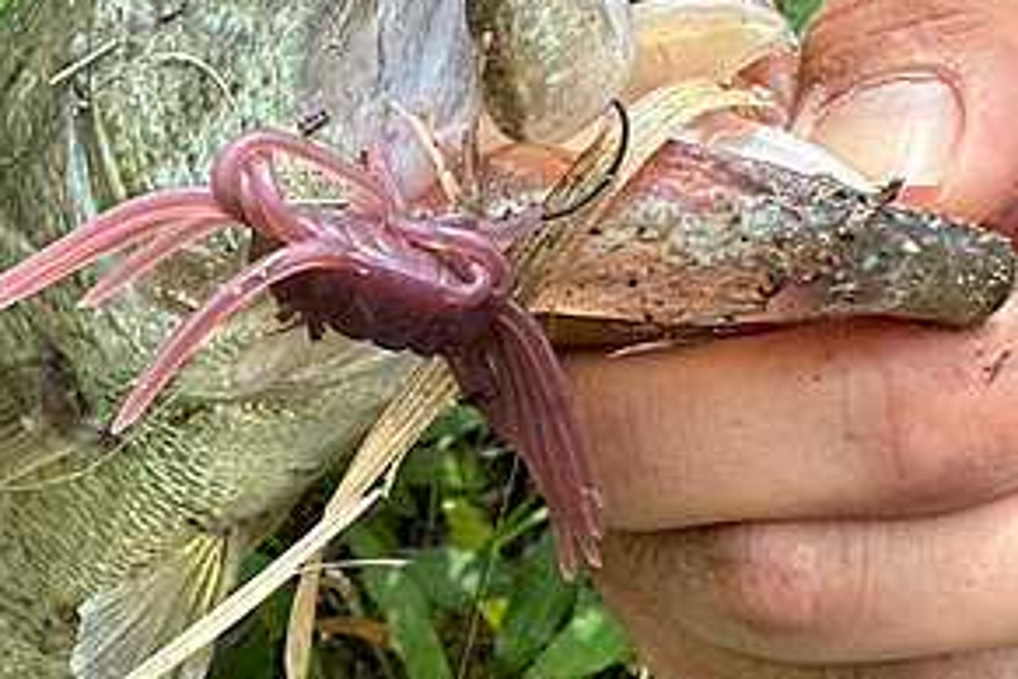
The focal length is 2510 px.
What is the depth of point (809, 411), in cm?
28.3
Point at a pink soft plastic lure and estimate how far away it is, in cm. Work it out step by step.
Pixel: (355, 299)
Edges: (117, 208), (564, 390)
Size in the image = √((564 - 117)² + (390 - 208)²) = 483 px
Real size ≈ 4.8 cm
Depth = focal length × real size / size in the image = 2510 × 4.8 / 483 = 24.9 cm
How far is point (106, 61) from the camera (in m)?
0.319
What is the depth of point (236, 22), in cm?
30.3
